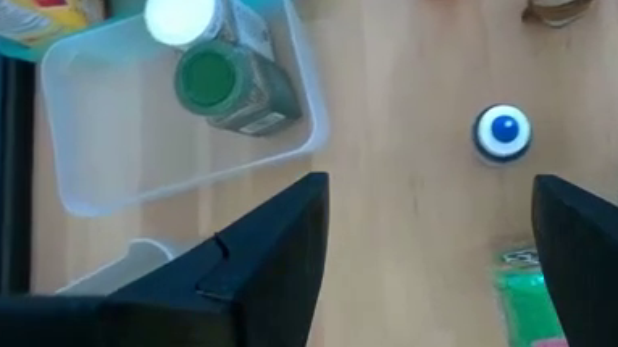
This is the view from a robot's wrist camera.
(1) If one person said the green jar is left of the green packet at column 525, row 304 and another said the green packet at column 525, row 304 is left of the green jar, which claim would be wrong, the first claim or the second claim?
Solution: the second claim
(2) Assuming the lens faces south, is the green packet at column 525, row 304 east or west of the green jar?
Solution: west
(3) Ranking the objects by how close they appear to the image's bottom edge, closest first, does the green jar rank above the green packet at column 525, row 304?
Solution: no
